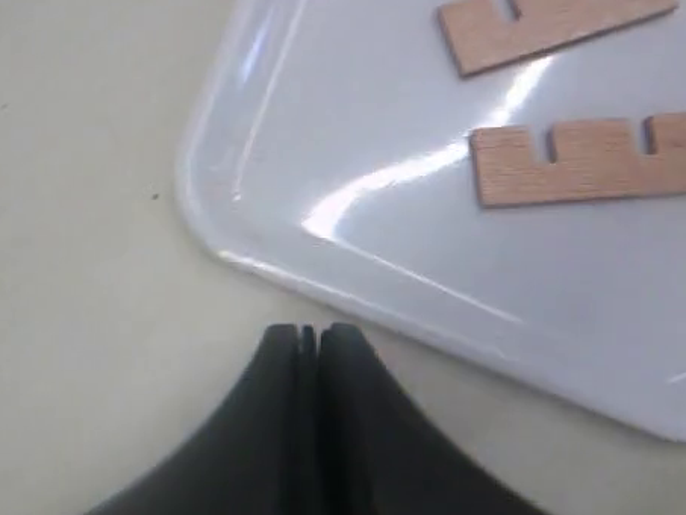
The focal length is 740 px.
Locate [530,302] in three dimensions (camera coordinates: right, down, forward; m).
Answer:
(0.061, 0.014, 0.246)

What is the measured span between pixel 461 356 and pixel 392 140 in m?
0.075

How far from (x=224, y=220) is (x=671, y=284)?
0.147 meters

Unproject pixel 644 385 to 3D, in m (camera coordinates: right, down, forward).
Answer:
(0.095, 0.040, 0.243)

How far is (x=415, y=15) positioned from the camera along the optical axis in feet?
0.842

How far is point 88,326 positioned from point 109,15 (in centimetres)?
10.8

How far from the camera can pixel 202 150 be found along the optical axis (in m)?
0.247

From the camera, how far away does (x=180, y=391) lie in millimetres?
243

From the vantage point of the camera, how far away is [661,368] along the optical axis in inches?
9.61

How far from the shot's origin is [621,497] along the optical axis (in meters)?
0.241

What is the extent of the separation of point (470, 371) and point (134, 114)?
0.142 metres

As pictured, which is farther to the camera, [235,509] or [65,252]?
[65,252]

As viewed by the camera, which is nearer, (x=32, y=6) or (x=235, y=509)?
(x=235, y=509)

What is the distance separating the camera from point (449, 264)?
24.7 centimetres

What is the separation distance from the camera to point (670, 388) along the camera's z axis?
0.796 feet

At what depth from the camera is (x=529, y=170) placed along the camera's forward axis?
0.815 feet

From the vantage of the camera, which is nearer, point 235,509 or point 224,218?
point 235,509
